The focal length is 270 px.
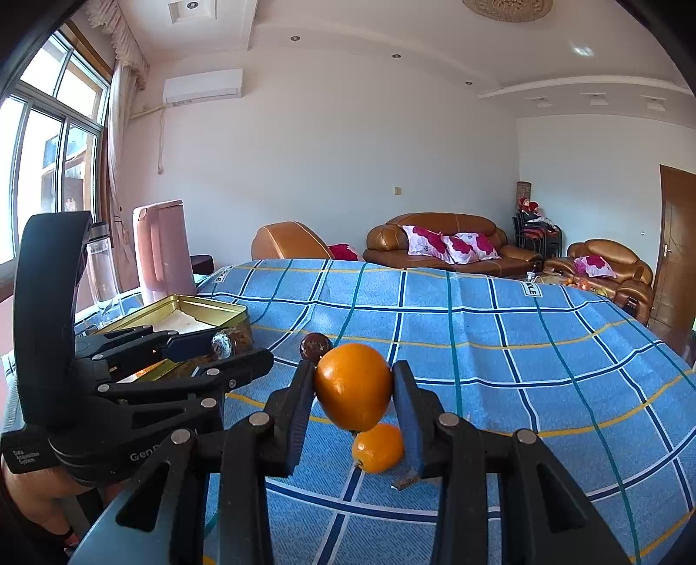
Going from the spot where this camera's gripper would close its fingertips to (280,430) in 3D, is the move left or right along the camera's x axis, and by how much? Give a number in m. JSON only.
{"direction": "left", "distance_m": 0.023}

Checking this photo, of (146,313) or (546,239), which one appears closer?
(146,313)

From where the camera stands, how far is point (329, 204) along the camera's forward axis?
8.563 feet

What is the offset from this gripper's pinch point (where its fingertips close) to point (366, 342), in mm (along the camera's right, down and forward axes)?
(19, 21, 224)

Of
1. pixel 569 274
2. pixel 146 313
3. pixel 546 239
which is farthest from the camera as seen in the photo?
pixel 546 239

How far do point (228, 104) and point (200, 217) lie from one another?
1.16 metres

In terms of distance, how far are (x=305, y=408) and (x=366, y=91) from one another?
3227mm

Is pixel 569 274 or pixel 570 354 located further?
pixel 569 274

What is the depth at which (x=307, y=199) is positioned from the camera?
2.51 metres

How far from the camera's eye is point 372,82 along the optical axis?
2278mm

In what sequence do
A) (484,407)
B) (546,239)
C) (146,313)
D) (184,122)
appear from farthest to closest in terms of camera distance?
(546,239)
(184,122)
(146,313)
(484,407)

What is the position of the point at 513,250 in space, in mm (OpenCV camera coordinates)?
(2086, -624, 2929)

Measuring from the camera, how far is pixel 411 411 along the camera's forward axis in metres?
0.08

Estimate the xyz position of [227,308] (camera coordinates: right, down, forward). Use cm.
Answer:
(-18.2, 1.4, 36.4)

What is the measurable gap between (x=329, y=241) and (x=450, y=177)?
1815mm

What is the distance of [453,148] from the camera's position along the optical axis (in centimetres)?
292.2

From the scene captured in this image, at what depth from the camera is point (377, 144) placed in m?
2.57

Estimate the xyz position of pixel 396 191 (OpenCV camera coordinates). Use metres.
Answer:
(0.521, -1.221, 2.837)

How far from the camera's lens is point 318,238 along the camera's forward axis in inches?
59.19

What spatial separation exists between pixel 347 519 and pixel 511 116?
5.17 meters

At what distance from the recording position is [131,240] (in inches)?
69.58

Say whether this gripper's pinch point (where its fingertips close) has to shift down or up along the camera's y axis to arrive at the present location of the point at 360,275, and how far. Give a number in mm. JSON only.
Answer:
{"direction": "up", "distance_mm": 78}

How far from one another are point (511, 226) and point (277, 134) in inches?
143.28

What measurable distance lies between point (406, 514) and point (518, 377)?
0.681 ft

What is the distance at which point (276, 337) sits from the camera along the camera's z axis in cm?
37.4

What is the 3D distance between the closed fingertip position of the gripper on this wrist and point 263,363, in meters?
0.06

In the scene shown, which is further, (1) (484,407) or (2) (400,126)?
(2) (400,126)
